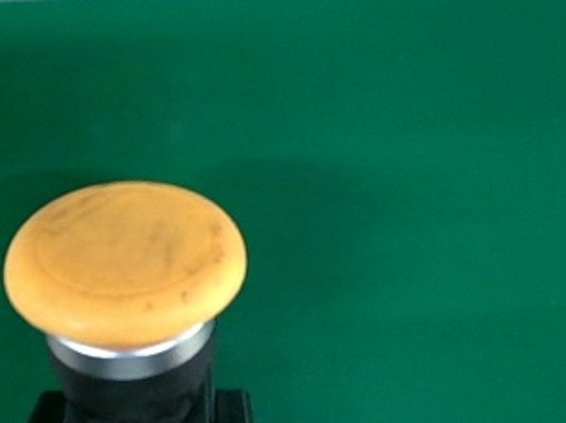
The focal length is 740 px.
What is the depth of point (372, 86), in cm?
16.9
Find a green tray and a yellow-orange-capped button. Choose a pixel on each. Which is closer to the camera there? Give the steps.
Green tray: at (509, 189), depth ≈ 17.7 cm
Yellow-orange-capped button: at (119, 265), depth ≈ 12.2 cm
Comparison: 12.2 < 17.7
Answer: yellow-orange-capped button
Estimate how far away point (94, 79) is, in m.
0.17
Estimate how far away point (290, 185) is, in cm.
17.4
